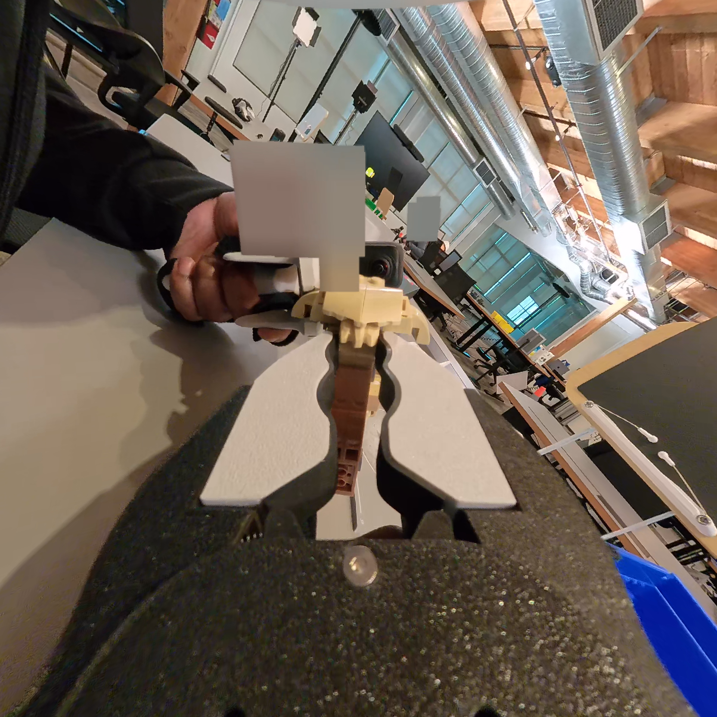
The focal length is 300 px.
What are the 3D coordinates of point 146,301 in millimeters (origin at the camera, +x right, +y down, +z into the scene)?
(-170, -45, 241)

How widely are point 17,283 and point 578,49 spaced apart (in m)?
3.490

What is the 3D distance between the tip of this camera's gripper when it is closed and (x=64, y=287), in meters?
0.210

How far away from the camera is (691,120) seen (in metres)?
2.878

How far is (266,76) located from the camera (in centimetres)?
458.8

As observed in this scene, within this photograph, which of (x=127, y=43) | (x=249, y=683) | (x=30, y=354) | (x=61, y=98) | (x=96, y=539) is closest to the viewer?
(x=249, y=683)

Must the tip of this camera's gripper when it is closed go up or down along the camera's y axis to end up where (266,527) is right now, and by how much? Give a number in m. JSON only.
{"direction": "down", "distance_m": 0.042}

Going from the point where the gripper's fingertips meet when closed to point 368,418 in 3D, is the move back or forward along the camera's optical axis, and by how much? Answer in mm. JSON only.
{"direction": "forward", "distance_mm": 188}

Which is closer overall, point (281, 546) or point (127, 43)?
point (281, 546)

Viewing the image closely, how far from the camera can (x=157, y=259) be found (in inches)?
11.02

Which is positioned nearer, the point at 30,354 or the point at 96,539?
the point at 96,539

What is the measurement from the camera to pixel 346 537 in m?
0.214

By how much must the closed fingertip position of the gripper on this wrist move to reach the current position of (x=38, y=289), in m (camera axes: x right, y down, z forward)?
(-0.202, -0.034, 0.046)

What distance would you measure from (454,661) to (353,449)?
11.0 cm

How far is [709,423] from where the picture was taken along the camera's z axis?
43.2cm

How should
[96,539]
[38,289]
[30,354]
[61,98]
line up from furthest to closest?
1. [61,98]
2. [38,289]
3. [30,354]
4. [96,539]

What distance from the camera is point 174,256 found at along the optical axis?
228 millimetres

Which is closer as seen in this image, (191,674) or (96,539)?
(191,674)

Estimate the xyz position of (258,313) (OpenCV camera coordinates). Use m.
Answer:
(-0.074, -0.033, 0.222)

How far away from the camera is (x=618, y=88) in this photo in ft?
7.966

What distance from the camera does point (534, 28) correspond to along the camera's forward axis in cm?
339.4

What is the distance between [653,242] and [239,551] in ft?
17.521

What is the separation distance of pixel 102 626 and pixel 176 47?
315.3 cm

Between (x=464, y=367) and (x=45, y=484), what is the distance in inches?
190.07

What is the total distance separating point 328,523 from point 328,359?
0.513ft

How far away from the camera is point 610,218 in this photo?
148.78 inches

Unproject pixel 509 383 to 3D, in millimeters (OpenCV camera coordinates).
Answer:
(2109, 346, 4189)
